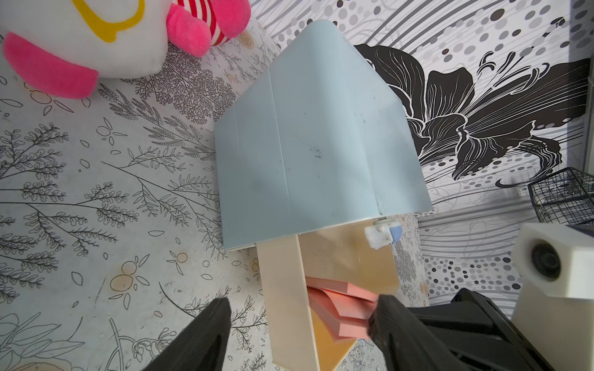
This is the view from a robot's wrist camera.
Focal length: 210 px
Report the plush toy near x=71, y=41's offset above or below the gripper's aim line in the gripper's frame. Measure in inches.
The gripper's vertical error to the plush toy near x=71, y=41, expressed in its own frame, is 4.1 in up.

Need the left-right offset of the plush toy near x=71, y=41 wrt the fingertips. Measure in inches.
The side-to-side move that centers the gripper on the plush toy near x=71, y=41 is 5.5 in to the left.

